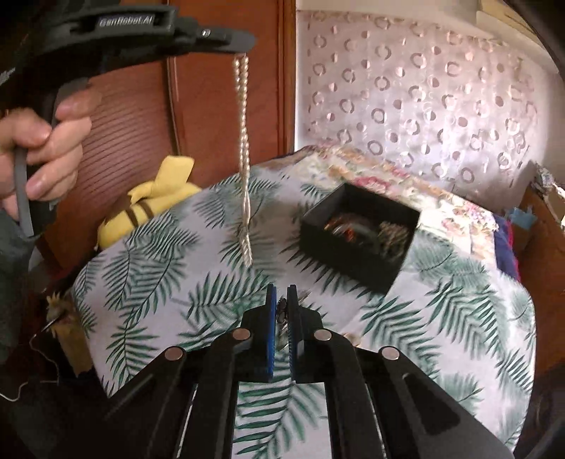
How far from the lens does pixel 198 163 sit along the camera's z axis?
0.921 metres

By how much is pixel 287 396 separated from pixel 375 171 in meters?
1.292

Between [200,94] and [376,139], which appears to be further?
[376,139]

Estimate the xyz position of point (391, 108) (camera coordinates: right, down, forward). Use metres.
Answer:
(0.973, -1.145, 1.493)

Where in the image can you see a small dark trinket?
(281, 313)

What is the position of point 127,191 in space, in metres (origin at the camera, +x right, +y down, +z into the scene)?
(-0.630, -0.189, 0.711)

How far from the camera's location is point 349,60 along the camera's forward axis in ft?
4.692

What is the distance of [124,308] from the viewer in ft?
0.705

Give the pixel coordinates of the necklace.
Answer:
(243, 155)

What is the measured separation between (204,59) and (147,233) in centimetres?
84.0

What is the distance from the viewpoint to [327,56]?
1.513 metres

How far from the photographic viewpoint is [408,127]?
1.500 meters

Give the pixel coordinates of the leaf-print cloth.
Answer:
(170, 268)

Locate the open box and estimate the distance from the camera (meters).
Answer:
(360,237), 0.280 meters

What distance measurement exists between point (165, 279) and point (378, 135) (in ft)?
6.805

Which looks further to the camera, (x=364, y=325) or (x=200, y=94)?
(x=200, y=94)

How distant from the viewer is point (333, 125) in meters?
1.949

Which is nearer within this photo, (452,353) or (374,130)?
(452,353)

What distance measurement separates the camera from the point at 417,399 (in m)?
0.044

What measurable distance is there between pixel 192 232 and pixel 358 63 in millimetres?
2086

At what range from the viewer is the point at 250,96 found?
977 mm
